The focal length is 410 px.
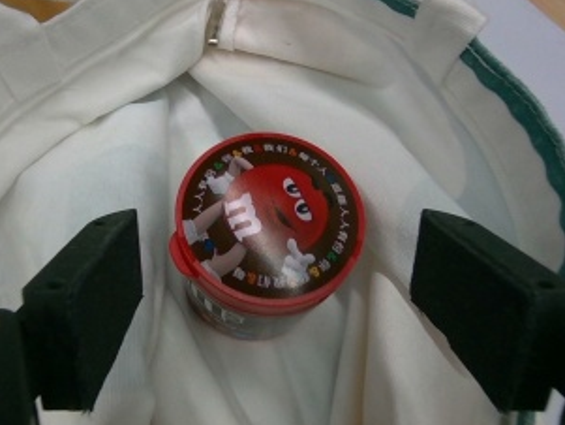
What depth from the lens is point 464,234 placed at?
88 mm

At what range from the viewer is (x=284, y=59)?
8.60 inches

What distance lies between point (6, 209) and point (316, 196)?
0.139 meters

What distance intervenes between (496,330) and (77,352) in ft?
0.238

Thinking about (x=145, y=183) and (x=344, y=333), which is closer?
(x=145, y=183)

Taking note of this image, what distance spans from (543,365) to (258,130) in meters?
0.154

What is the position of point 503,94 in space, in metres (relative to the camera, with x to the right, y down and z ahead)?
(0.079, -0.042, 0.153)

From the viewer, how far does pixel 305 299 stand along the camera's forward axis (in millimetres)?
127

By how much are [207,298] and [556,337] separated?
0.100m

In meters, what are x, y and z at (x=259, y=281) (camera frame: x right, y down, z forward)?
(-0.007, 0.021, 0.125)

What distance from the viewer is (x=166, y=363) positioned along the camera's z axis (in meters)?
0.168

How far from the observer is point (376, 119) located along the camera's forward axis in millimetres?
200

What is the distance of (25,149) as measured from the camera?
7.02 inches

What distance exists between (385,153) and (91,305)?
0.454 ft

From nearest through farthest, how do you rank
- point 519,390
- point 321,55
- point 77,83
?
1. point 519,390
2. point 77,83
3. point 321,55

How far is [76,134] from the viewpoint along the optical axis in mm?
195

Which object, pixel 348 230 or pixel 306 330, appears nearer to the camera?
pixel 348 230

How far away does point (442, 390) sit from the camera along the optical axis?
0.152 metres

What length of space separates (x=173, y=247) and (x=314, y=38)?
141mm

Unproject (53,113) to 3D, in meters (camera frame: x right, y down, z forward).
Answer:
(-0.112, -0.048, 0.188)

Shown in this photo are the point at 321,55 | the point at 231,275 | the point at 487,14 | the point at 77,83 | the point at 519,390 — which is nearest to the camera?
the point at 519,390

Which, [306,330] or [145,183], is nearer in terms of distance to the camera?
[145,183]

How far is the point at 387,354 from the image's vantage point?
15.4 cm
